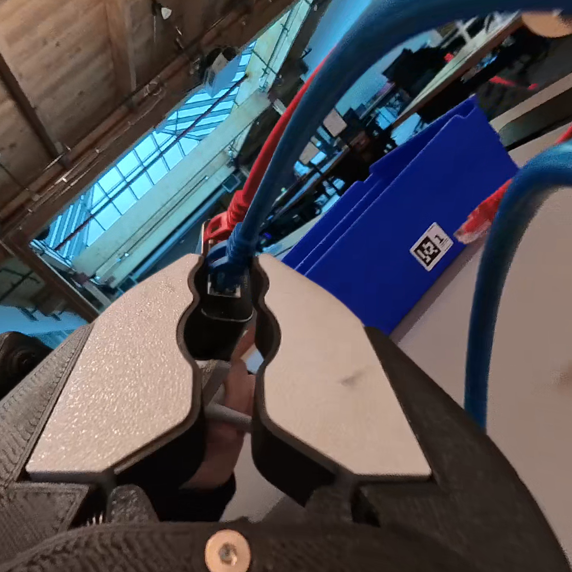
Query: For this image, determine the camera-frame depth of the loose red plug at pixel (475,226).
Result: ~27.8 cm
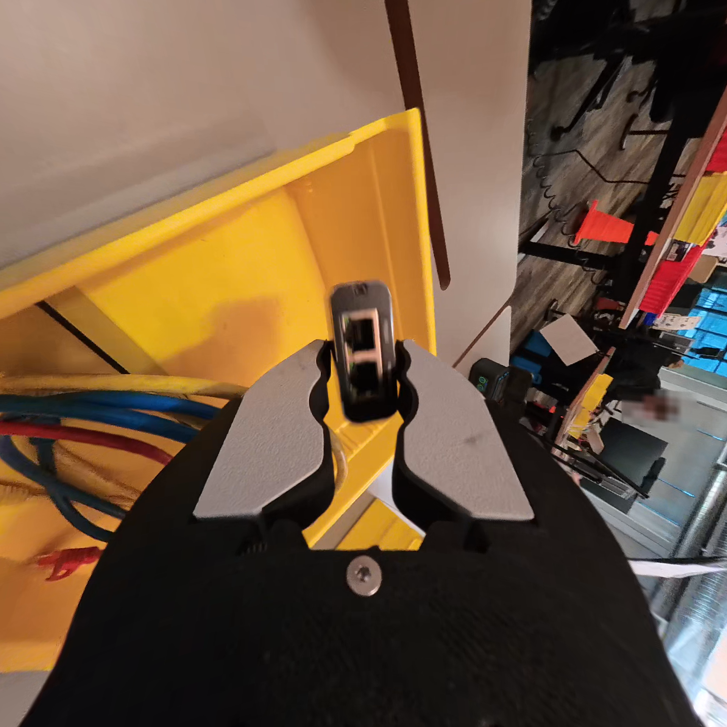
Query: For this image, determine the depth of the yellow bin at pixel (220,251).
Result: ~18.8 cm
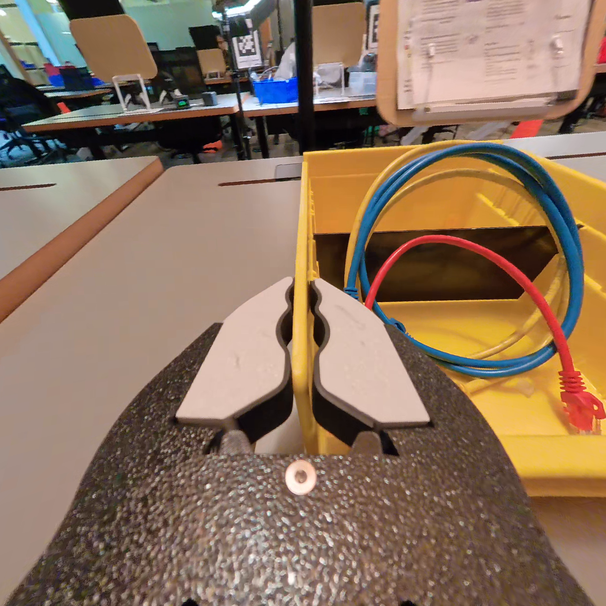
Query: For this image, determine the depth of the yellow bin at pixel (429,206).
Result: ~30.8 cm
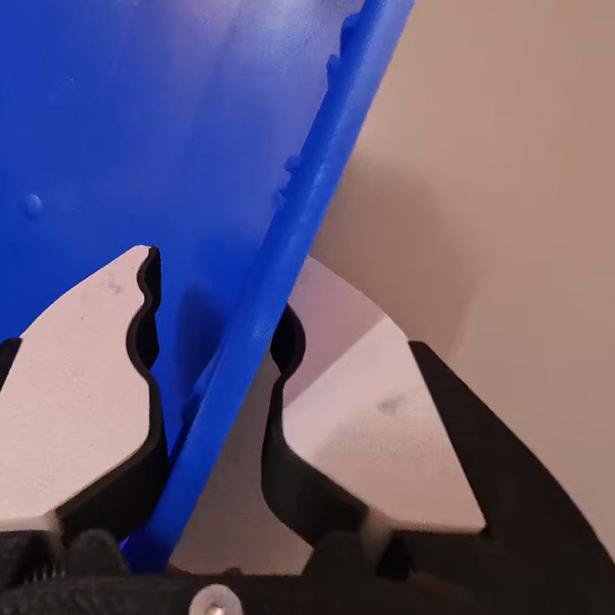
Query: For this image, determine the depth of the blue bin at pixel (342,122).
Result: ~7.4 cm
